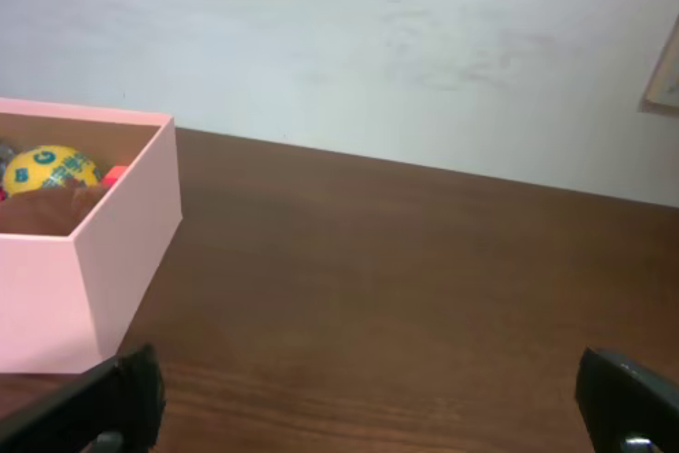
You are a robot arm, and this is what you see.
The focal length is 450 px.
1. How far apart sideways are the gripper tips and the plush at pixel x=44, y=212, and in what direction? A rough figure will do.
left by 0.22 m
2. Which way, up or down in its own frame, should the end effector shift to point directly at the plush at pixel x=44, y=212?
down
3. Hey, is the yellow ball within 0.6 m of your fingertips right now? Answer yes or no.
yes
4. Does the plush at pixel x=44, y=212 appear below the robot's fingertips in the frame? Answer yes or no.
no
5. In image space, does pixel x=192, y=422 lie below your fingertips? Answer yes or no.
yes
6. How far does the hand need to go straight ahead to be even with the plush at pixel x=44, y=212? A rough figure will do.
about 0.18 m
